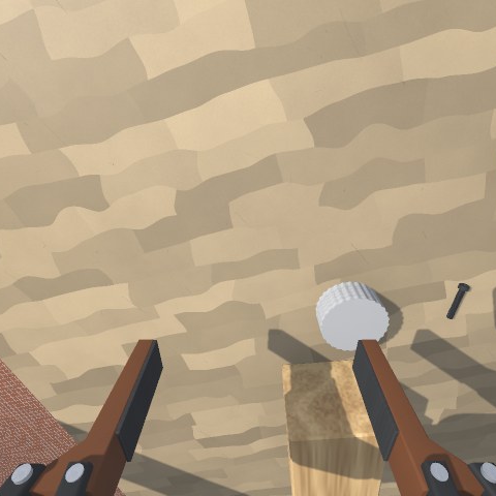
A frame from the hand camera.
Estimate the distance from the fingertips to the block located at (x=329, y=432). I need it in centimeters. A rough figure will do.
8 cm
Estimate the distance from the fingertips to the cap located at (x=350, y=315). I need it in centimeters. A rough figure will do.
7 cm
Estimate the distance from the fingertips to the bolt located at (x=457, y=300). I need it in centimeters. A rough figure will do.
14 cm
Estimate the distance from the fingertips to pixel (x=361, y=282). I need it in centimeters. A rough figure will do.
9 cm
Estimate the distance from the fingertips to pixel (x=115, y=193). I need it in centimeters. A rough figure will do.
11 cm
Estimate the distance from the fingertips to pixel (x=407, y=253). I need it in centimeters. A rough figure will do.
11 cm
